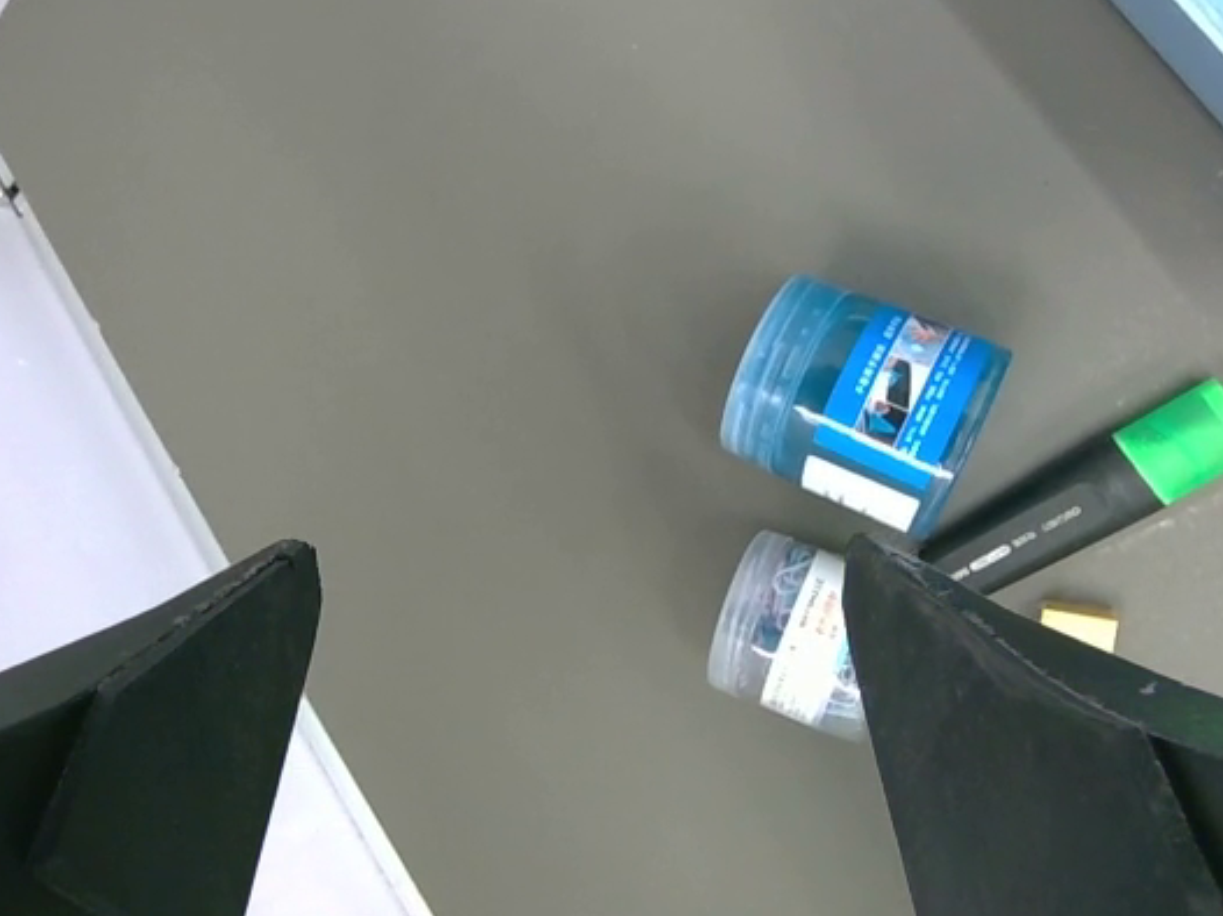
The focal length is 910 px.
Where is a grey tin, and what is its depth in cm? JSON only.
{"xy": [803, 633], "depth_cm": 29.3}
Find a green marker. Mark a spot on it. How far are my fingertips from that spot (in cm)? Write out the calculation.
Where the fingertips would meet: at (575, 560), depth ~ 14.9 cm
Green marker: at (1117, 482), depth ~ 28.2 cm
Ahead = object depth - fingertip depth = 28.2 - 14.9 = 13.3 cm
Right of the fingertips ~ 17.0 cm
Down from the fingertips ~ -0.7 cm
Straight-line distance = sqrt(ahead**2 + right**2 + down**2) = sqrt(13.3**2 + 17.0**2 + (-0.7)**2) = 21.6 cm
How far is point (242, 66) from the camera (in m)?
0.43
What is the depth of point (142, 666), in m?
0.09
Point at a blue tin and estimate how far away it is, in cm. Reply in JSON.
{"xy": [868, 401], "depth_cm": 26.5}
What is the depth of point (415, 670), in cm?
43.8
